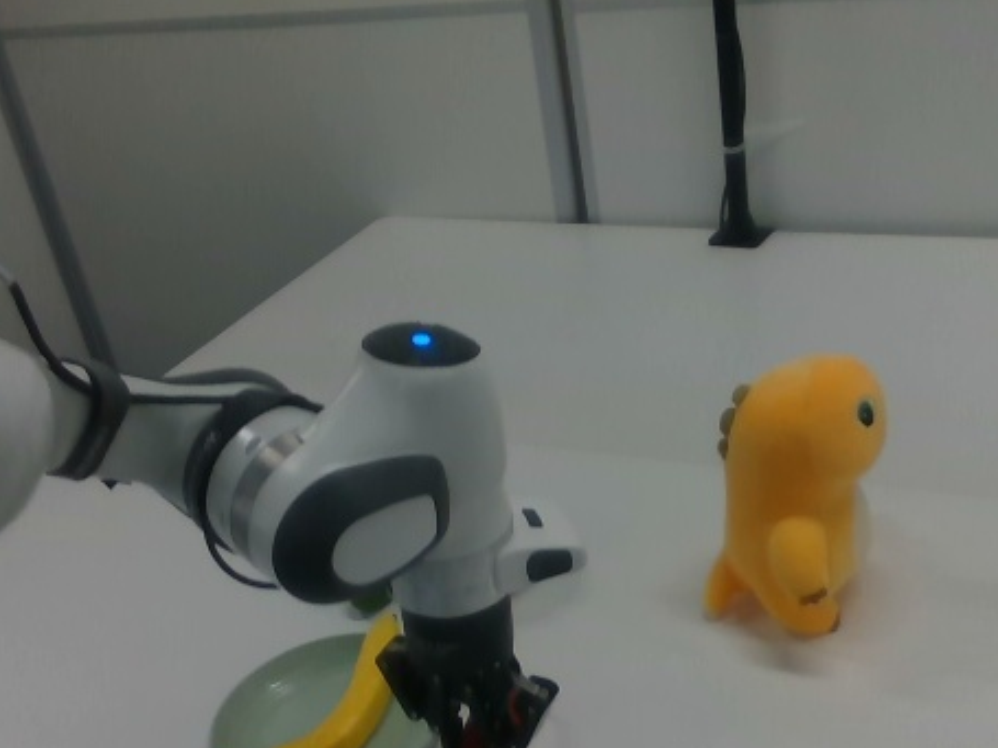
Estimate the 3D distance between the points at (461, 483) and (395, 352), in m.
0.09
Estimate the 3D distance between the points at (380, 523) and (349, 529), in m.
0.02
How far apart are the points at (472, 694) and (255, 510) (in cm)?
24.1
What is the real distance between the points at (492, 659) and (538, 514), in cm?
10.2
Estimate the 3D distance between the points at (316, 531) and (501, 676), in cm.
22.2
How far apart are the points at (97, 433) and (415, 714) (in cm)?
33.2
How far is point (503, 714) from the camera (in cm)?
95.0
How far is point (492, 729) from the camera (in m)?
0.93
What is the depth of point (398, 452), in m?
0.75
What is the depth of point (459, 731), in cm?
98.2
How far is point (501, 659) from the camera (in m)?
0.89
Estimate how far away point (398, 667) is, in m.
0.95
